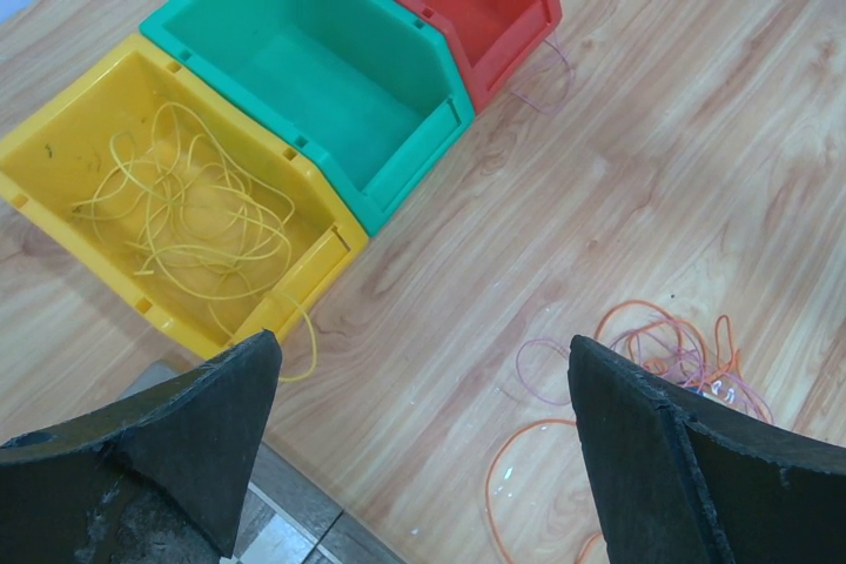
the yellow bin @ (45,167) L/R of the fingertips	left
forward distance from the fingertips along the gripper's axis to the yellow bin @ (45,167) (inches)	6
